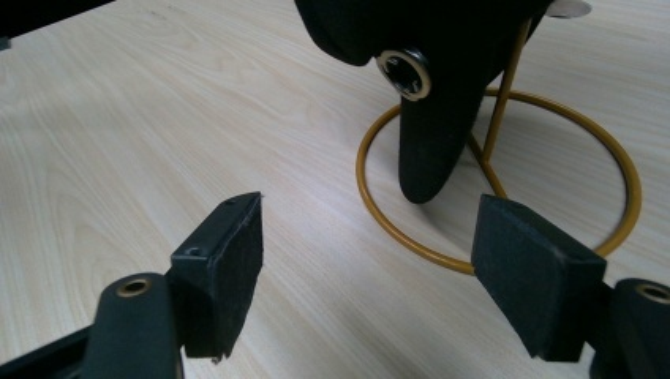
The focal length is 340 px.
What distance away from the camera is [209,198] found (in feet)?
0.739

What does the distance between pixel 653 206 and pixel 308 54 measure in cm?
28.9

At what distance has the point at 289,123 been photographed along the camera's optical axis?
0.269 metres

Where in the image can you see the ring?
[492, 180]

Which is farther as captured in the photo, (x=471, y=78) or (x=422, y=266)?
(x=422, y=266)

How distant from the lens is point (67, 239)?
0.703ft

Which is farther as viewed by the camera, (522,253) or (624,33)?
(624,33)

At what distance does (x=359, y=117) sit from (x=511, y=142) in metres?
0.108

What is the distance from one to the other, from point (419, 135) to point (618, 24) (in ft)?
1.044

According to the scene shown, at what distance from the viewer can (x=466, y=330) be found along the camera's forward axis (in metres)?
0.154

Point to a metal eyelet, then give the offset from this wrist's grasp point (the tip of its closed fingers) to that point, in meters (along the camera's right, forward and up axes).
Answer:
(403, 75), offset (0.013, -0.003, 0.043)

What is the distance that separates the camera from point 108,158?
0.866 feet

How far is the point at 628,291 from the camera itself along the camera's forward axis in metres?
0.063

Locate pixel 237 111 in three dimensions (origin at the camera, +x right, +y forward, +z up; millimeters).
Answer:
(-81, 287, 65)

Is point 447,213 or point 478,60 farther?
point 447,213

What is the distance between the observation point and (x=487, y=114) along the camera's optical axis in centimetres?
25.1

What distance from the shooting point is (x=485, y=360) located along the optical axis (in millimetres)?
146

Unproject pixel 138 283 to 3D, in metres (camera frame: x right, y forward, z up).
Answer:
(-0.038, 0.066, -0.018)
